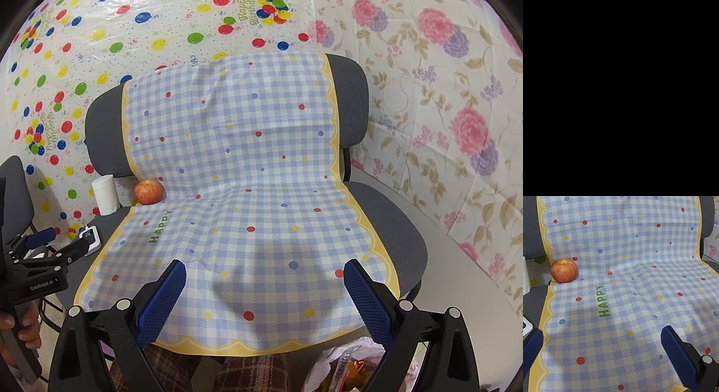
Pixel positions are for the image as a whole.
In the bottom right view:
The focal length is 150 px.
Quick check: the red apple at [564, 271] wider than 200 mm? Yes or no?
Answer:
No
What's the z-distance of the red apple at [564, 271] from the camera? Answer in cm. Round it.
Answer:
40 cm
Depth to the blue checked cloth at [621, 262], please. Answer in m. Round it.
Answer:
0.48 m
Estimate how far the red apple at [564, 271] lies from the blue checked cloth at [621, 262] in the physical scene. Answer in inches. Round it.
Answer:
8 in
